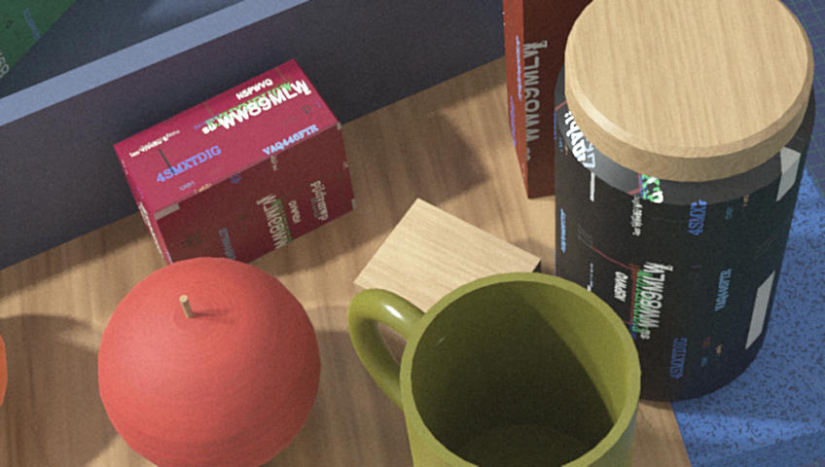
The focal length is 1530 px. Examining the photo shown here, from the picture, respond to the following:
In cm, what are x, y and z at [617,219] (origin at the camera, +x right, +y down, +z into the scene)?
(5.9, -0.4, 43.8)

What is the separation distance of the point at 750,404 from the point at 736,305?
6.2cm

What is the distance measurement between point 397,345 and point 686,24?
16.5 centimetres

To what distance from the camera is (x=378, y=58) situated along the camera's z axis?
58.2 cm

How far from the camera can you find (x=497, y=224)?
570mm

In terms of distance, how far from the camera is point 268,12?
0.54 metres

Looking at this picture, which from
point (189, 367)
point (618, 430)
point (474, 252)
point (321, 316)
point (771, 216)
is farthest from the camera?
point (321, 316)

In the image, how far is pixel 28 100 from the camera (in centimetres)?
52.4

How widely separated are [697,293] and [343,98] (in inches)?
7.32

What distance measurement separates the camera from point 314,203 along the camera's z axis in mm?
563

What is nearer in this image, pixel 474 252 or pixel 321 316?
pixel 474 252

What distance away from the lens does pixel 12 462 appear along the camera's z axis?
0.53 m

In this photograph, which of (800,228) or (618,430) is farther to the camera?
(800,228)

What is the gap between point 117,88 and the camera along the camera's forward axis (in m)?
0.53

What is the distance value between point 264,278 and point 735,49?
0.17 m

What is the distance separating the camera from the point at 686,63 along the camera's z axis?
42.3 cm

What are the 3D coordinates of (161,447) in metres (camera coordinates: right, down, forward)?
(-0.079, 0.067, 0.482)

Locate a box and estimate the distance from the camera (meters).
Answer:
[240,170], 0.526 meters
